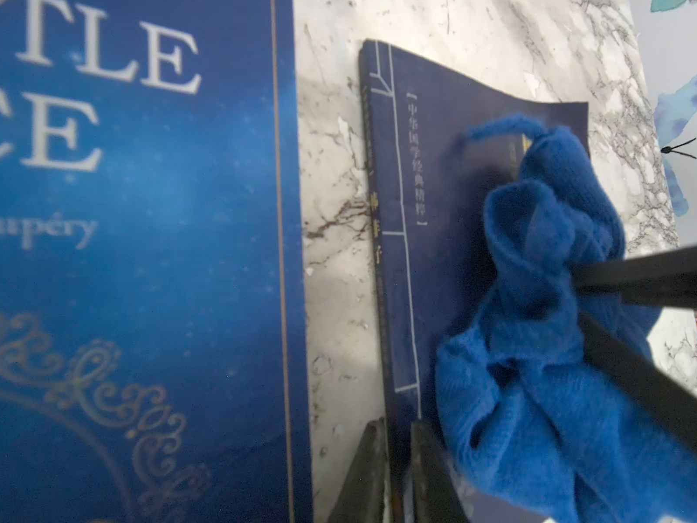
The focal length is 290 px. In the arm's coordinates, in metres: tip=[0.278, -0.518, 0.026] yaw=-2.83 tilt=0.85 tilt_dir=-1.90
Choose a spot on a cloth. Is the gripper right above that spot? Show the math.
Cloth: at (534, 316)
Spot straight below the gripper: (389, 430)
Gap right in the picture: about 0.037 m
Gap up in the picture: about 0.034 m
Picture right, in the arm's axes = (cos(yaw), sin(yaw)) = (cos(-2.83), sin(-2.83)) = (-0.952, -0.307)
Picture up, in the arm's axes = (-sin(yaw), cos(yaw)) = (0.307, -0.952)
Move = gap right * picture right + gap up * picture up = 0.037 * (-0.952, -0.307) + 0.034 * (0.307, -0.952) = (-0.025, -0.044) m
New position = tip + move = (0.278, -0.518) + (-0.025, -0.044) = (0.253, -0.562) m
Distance to move = sqrt((-0.025)^2 + (-0.044)^2) = 0.051 m
Lined up (within 0.02 m)? 0.051 >= 0.02, so no
